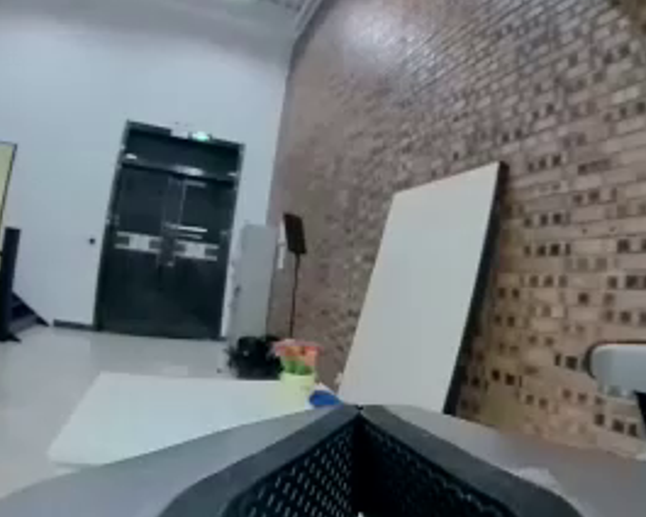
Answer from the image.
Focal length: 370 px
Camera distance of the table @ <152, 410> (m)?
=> 0.96 meters
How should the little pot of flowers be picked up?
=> Gently, by the pot's sides.
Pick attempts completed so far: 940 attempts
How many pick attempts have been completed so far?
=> 940 attempts
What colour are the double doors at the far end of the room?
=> The double doors are black.
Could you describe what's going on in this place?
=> This is a tall indoor room with a pale wall on one side and a brick wall on the other, seen at a tilt. A large white board leans against the bricks, and a small pot of flowers sits near a white surface. Dark double doors stand at the back, and a black perforated object pokes in at the bottom of the view.
